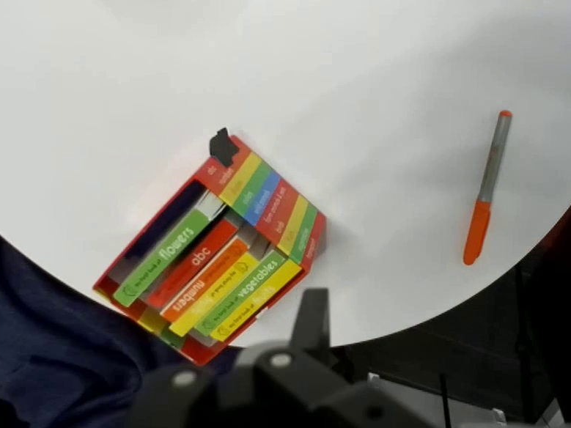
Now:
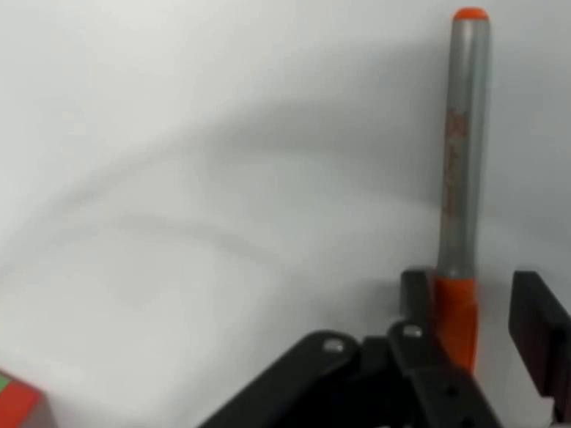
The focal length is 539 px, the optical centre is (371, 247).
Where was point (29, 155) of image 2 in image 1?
[348, 138]
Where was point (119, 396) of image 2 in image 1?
[351, 225]
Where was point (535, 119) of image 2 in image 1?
[523, 151]
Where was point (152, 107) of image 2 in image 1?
[391, 128]
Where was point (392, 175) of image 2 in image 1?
[467, 163]
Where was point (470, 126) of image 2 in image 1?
[498, 151]
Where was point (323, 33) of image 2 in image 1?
[454, 112]
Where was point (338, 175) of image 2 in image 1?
[448, 160]
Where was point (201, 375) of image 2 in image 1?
[382, 223]
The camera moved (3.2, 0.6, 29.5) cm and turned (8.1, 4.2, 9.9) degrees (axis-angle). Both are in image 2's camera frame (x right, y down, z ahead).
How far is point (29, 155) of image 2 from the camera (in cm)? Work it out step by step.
Same point in image 1: (348, 138)
Lens distortion: small
With the camera's turn undone = (348, 138) rotated by (-8.1, -4.2, -9.9) degrees = (297, 224)
Shift in x = 297 − 29 = 268 px
Pixels from centre = 297 − 371 = -74 px
Depth = (focal length × move right − pixels from centre × move ahead) / shift = (539 × 3.2 − (-74) × 29.5) / 268 = (1724.8 − (-2183)) / 268 = 3907.8 / 268 = 14.6 cm
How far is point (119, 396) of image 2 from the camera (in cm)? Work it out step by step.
Same point in image 1: (351, 225)
Lens distortion: small
With the camera's turn undone = (351, 225) rotated by (-8.1, -4.2, -9.9) degrees = (314, 308)
Shift in x = 314 − 119 = 195 px
Pixels from centre = 314 − 371 = -57 px
Depth = (focal length × move right − pixels from centre × move ahead) / shift = (539 × 3.2 − (-57) × 29.5) / 195 = (1724.8 − (-1681.5)) / 195 = 3406.3 / 195 = 17.5 cm
